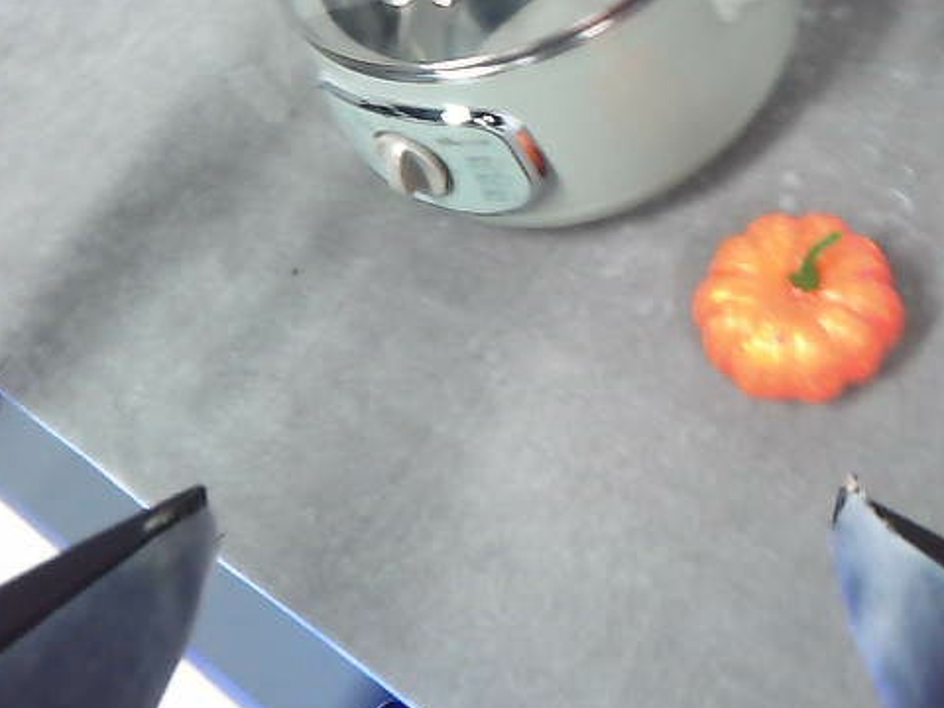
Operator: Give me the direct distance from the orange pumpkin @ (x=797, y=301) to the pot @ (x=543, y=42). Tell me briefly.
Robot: Straight-line distance, the orange pumpkin @ (x=797, y=301) to the pot @ (x=543, y=42): 5.7 inches.
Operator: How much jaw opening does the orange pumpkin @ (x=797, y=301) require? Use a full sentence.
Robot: A grasp on the orange pumpkin @ (x=797, y=301) requires a jaw opening of about 3.1 inches.
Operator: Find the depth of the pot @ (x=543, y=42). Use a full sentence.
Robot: The range from the camera to the pot @ (x=543, y=42) is 13.6 inches.
